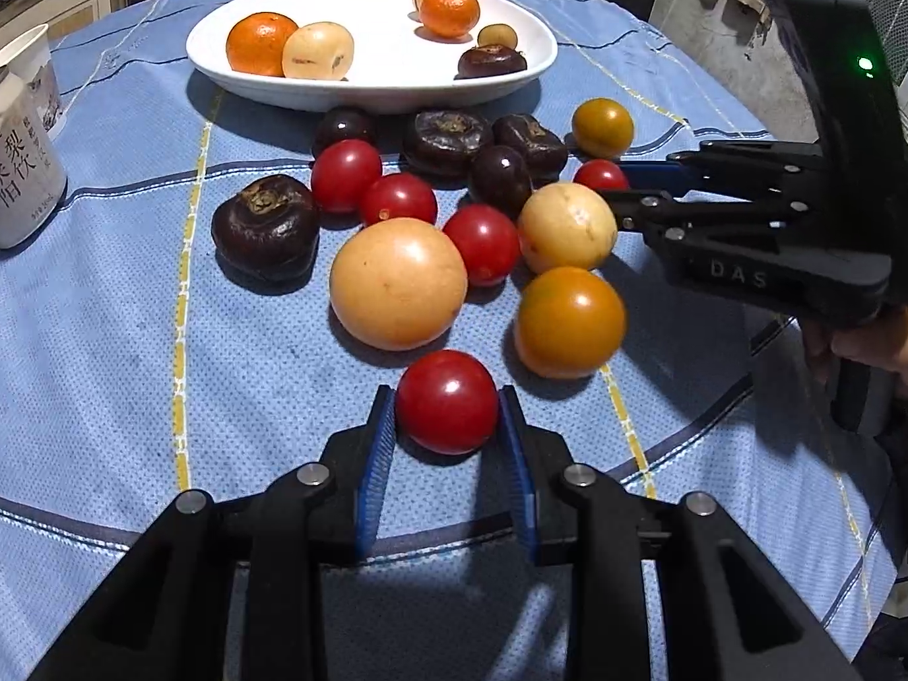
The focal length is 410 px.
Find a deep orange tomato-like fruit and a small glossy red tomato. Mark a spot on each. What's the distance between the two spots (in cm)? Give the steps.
Deep orange tomato-like fruit: pixel (571, 322), depth ≈ 12.2 cm
Small glossy red tomato: pixel (447, 401), depth ≈ 10.7 cm
Difference across the image ≈ 4.4 cm
Depth difference = 12.2 - 10.7 = 1.5 cm
Distance = √(difference across the image² + depth difference²) = √(4.4² + 1.5²) = 4.6 cm
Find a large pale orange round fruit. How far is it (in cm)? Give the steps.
Pixel: (398, 284)
Opposite edges: (340, 323), (455, 247)
Apparent size = √((455 - 340)² + (323 - 247)²) = 138 px
Physical size ≈ 4.3 cm
Distance = focal length × physical size / apparent size = 410 × 4.3 / 138 = 12.8 cm
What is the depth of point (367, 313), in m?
0.119
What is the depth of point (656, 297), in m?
0.171
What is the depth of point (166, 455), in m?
0.104
